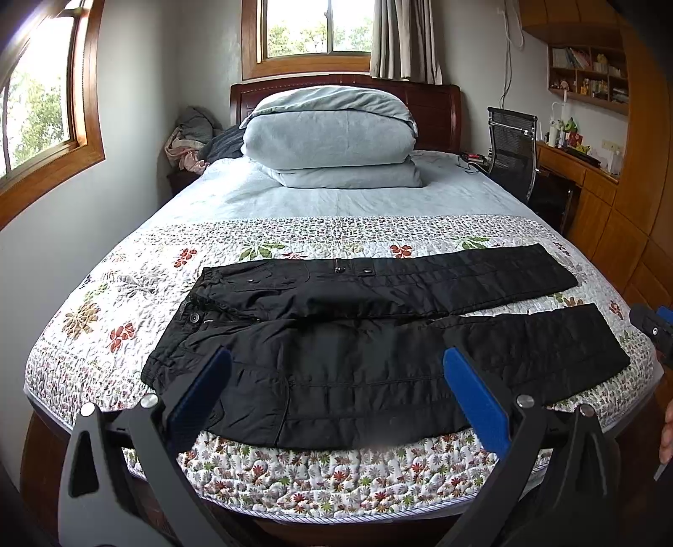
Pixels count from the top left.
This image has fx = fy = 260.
Prompt: the depth at the floral quilt at (294, 474), in inches? Roughly is fine. Answer in a sentence.
Response: Along the camera's viewing axis, the floral quilt at (294, 474) is 10 in out.

Prompt: Tell me the distance between the camera and the folded grey duvet at (332, 134). (in inches) Roughly is fine. Answer in a sentence.
Response: The z-distance from the camera to the folded grey duvet at (332, 134) is 35 in.

Prompt: Find the distance between point (189, 213) and the camera. (in inches) Roughly is fine. Answer in a sentence.
Response: The range from the camera to point (189, 213) is 35 in.

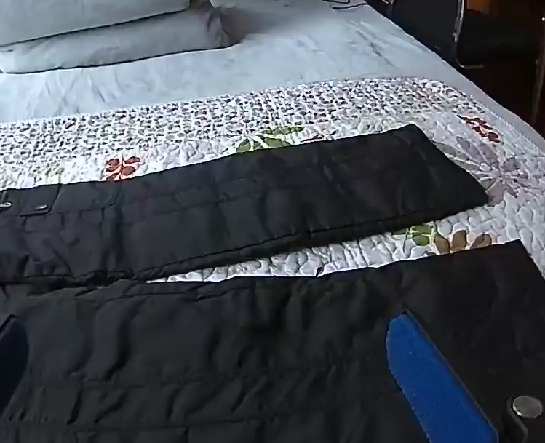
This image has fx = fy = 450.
Prompt: the depth at point (213, 218), in inches? Roughly is fine. Answer in a sentence.
Response: Along the camera's viewing axis, point (213, 218) is 20 in out.

Prompt: Tell me the distance between the camera and point (488, 313). (in inches) Roughly is fine. Answer in a sentence.
Response: The z-distance from the camera to point (488, 313) is 15 in.

Prompt: Find the distance between point (306, 265) and the camera. (in inches) Roughly is fine. Answer in a sentence.
Response: The range from the camera to point (306, 265) is 18 in.

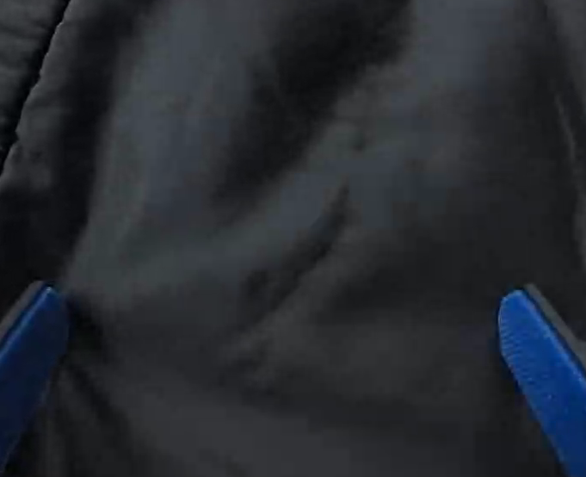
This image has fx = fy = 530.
Prompt: the depth at point (428, 419), in inches? Roughly is fine. Answer in a sentence.
Response: Along the camera's viewing axis, point (428, 419) is 5 in out.

Prompt: Tell me the distance between the camera and point (473, 316). (in inches) Roughly is fine. Answer in a sentence.
Response: The z-distance from the camera to point (473, 316) is 5 in.

Prompt: Find the distance between point (527, 372) and the camera. (in inches) Roughly is fine. Answer in a sentence.
Response: The range from the camera to point (527, 372) is 4 in.

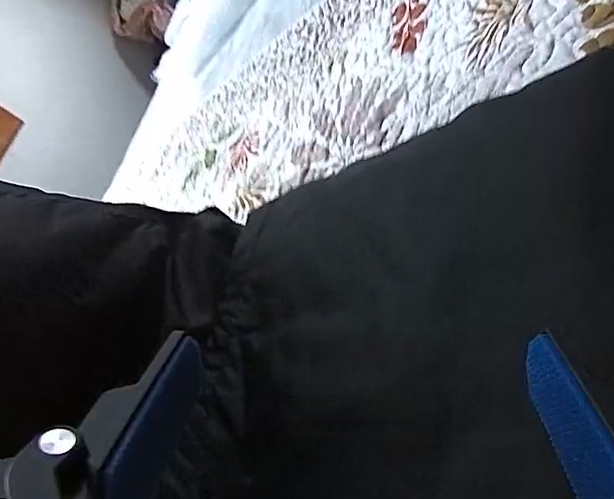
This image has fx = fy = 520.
Prompt: the depth at point (63, 85), in inches? Roughly is fine. Answer in a sentence.
Response: Along the camera's viewing axis, point (63, 85) is 72 in out.

Prompt: Tell me the distance between the camera and point (351, 71). (in inches) Roughly is fine. Answer in a sentence.
Response: The z-distance from the camera to point (351, 71) is 20 in.

Prompt: Find the distance between point (207, 34) and the camera. (in inches) Roughly is fine. Answer in a sentence.
Response: The range from the camera to point (207, 34) is 43 in.

